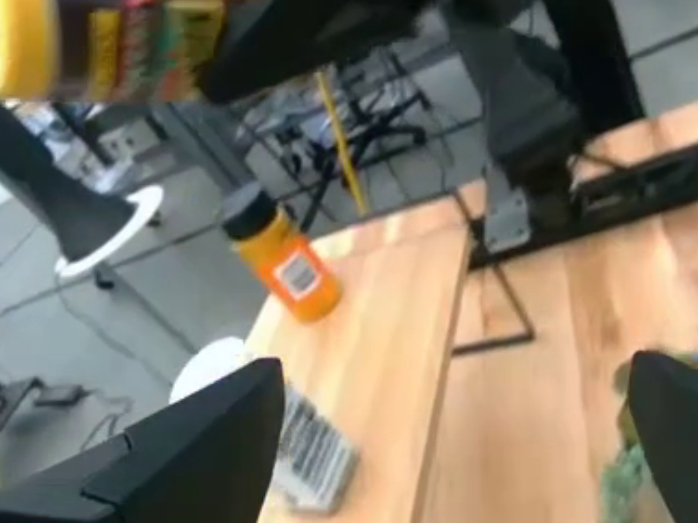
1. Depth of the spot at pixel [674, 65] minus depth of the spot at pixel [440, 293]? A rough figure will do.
~1.7 meters
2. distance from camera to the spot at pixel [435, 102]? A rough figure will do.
~2.8 meters
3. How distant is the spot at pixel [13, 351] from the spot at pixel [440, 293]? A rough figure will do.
~3.6 meters
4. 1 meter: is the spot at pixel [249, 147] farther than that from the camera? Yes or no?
Yes
